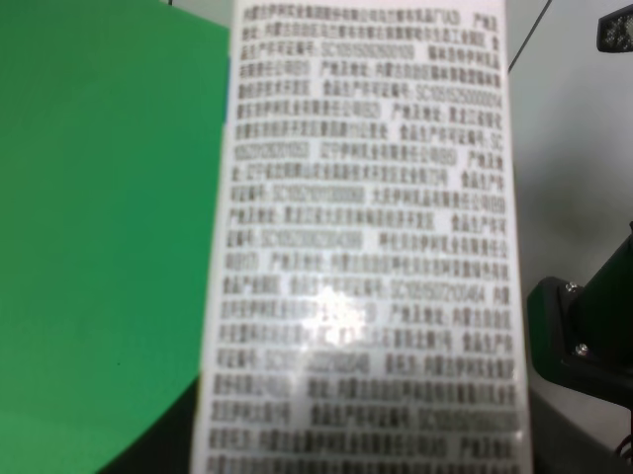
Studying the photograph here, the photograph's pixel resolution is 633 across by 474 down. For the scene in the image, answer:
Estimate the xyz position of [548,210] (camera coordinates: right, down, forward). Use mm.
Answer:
(223, -23, 582)

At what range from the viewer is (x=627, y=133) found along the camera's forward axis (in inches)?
20.48

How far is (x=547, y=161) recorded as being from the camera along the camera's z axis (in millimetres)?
552

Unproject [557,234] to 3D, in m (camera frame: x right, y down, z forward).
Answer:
(0.236, 0.000, 0.593)

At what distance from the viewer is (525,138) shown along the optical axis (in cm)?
54.6

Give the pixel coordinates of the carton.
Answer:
[366,248]

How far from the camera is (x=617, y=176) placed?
0.544 meters

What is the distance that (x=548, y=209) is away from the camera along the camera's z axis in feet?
1.908

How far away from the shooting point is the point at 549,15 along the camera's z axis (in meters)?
0.478

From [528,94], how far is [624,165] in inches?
4.26

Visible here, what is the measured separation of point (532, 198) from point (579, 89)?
0.370 feet

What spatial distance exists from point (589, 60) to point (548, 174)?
4.26 inches

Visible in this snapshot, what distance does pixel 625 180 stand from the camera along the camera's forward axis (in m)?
0.544

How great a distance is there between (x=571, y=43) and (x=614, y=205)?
16.3 cm

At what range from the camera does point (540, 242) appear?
0.599 m
